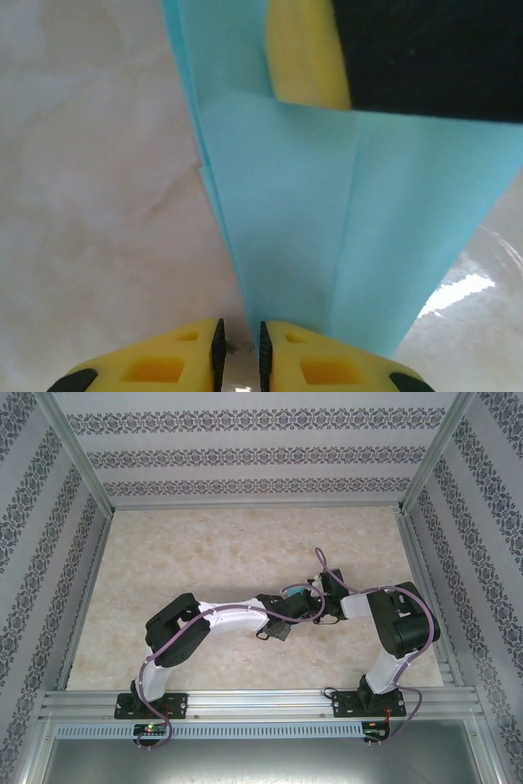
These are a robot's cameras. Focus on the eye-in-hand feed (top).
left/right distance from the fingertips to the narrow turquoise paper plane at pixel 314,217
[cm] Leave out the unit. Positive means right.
+1.9

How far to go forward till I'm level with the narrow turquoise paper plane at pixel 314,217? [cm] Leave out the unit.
1.0

